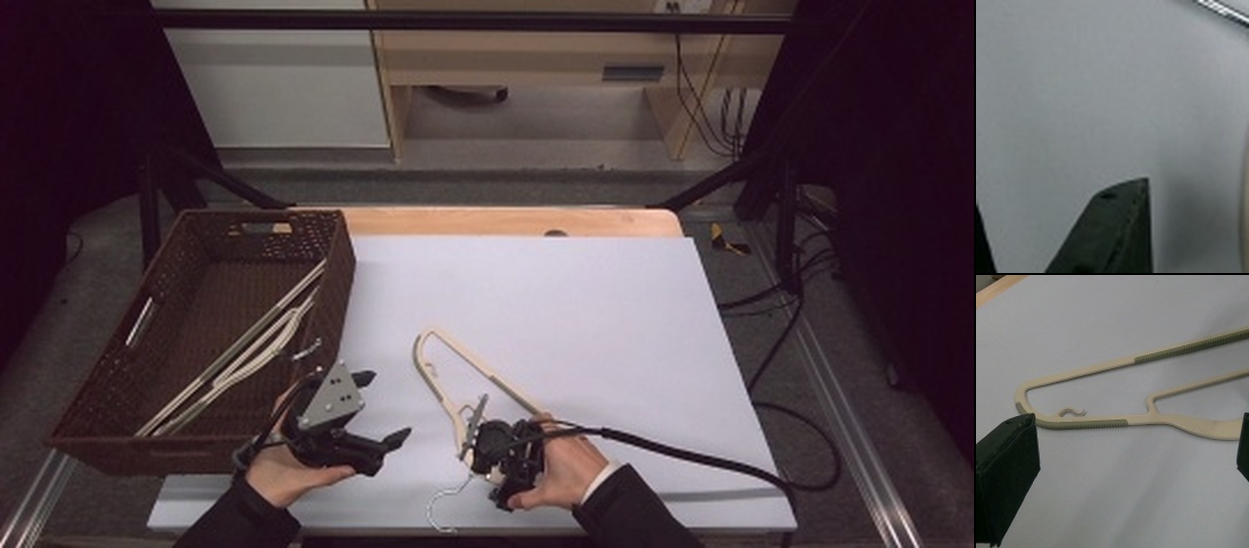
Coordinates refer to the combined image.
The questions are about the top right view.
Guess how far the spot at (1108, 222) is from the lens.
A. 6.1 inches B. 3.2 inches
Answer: B. 3.2 inches
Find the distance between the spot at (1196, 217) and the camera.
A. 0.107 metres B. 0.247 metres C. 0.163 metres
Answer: A. 0.107 metres
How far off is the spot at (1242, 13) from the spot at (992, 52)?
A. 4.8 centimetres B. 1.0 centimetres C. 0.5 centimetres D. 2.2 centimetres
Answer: A. 4.8 centimetres
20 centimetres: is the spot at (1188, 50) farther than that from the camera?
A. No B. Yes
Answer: A. No
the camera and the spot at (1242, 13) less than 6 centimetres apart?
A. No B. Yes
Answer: A. No
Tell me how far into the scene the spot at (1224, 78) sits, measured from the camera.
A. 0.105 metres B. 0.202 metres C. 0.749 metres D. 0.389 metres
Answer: A. 0.105 metres
